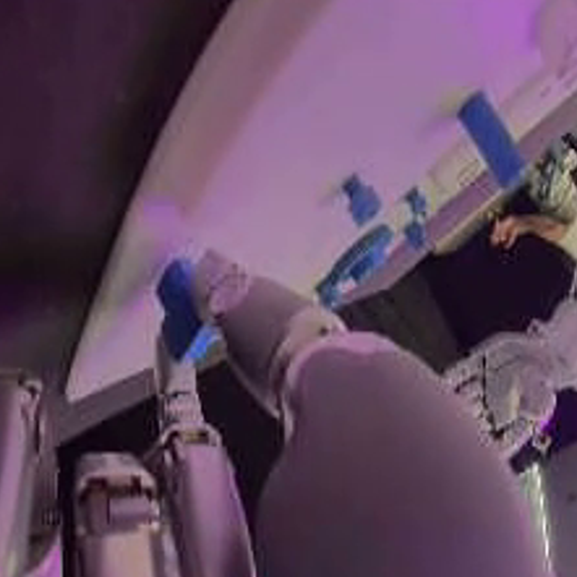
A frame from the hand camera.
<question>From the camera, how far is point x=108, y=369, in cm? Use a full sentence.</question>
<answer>Along the camera's viewing axis, point x=108, y=369 is 15.8 centimetres out.</answer>
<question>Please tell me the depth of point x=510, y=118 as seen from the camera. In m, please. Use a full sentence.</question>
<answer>Along the camera's viewing axis, point x=510, y=118 is 0.234 metres out.</answer>
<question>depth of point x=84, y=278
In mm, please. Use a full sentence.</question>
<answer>The camera is separated from point x=84, y=278 by 110 millimetres.</answer>
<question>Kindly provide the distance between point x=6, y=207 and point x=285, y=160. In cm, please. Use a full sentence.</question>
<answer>Going straight from point x=6, y=207 to point x=285, y=160 covers 7.6 centimetres.</answer>
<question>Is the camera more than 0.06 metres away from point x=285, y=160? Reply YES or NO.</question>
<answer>YES</answer>
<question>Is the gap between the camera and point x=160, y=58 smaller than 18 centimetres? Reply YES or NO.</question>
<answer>YES</answer>
